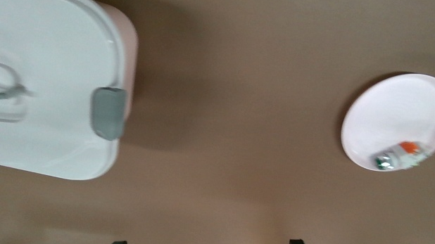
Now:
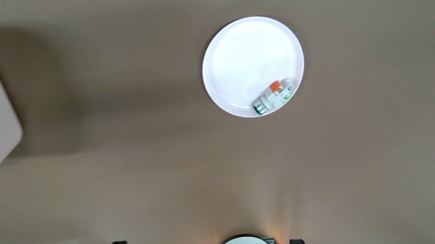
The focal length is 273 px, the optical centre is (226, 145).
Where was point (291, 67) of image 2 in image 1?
[429, 132]
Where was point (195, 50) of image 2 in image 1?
[347, 87]
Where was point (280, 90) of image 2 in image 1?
[416, 153]
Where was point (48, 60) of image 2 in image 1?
[194, 49]
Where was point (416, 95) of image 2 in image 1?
out of view
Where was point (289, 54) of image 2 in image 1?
[433, 120]
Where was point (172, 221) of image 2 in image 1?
out of view
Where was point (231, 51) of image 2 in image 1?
[381, 100]
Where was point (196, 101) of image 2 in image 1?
[319, 136]
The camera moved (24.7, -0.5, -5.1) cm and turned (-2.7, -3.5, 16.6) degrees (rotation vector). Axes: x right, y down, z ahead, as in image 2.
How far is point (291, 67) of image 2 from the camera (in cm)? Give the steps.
Same point in image 1: (429, 132)
Lens distortion: small
Corrected for the turn = (429, 132) rotated by (2.7, 3.5, -16.6) degrees = (443, 55)
Parallax in x = 443 - 291 = 152 px
Pixels from centre = 443 - 226 = 217 px
Depth = (focal length × move right - pixels from centre × move ahead) / parallax = (273 × 24.7 - 217 × (-5.1)) / 152 = (6743.1 - (-1106.7)) / 152 = 7849.8 / 152 = 51.6 cm
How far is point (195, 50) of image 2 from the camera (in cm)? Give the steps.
Same point in image 1: (347, 87)
Lens distortion: small
Corrected for the turn = (347, 87) rotated by (2.7, 3.5, -16.6) degrees = (344, 36)
Parallax in x = 344 - 195 = 149 px
Pixels from centre = 344 - 226 = 118 px
Depth = (focal length × move right - pixels from centre × move ahead) / parallax = (273 × 24.7 - 118 × (-5.1)) / 149 = (6743.1 - (-601.8)) / 149 = 7344.9 / 149 = 49.3 cm
